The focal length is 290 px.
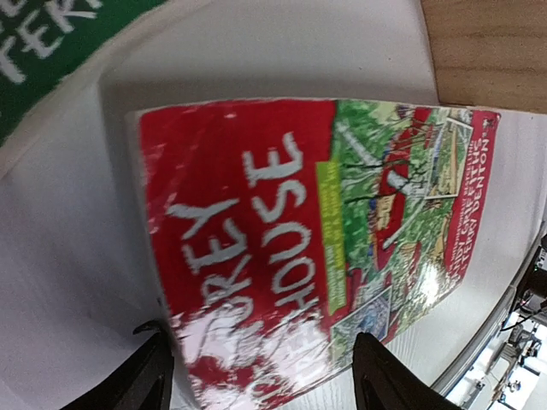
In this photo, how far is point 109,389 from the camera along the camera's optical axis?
0.180ft

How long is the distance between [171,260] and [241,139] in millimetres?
33

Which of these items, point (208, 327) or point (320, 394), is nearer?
point (208, 327)

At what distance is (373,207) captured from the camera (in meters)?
0.10

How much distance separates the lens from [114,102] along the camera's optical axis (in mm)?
68

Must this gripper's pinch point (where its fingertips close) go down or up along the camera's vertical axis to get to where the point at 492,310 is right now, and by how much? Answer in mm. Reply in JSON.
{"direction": "down", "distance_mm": 141}

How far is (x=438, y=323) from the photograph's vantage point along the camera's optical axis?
22.1cm

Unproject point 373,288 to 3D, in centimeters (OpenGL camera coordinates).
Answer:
(4.6, -3.7, -11.4)

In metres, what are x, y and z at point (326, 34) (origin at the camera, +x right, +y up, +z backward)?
(0.022, 0.060, -0.093)

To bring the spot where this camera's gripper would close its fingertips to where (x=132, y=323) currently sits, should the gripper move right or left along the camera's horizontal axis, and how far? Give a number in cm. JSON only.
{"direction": "left", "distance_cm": 4.5}

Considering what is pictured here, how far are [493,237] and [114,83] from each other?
1.140 feet

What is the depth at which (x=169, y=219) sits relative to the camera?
6.4cm

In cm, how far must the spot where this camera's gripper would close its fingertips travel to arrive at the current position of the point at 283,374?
2.3

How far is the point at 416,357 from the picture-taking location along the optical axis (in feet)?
0.72

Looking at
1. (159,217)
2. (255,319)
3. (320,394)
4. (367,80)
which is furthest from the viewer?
(320,394)

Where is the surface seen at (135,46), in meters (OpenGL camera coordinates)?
(-0.035, 0.042, -0.066)

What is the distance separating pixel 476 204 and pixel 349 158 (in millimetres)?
130

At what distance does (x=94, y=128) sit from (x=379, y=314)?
13.8cm

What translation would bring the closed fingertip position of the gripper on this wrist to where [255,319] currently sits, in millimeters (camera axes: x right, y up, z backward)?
(-3, 15, 7)

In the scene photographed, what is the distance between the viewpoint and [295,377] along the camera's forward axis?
0.11m

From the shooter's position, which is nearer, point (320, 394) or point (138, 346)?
point (138, 346)

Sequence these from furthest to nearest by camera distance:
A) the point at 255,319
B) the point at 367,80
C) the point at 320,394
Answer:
the point at 320,394
the point at 367,80
the point at 255,319

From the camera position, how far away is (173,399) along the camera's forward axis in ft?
0.22

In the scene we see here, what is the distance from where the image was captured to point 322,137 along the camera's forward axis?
7.7 cm

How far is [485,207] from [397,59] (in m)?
0.18

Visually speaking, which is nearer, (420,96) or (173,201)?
(173,201)

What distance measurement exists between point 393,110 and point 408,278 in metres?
0.09
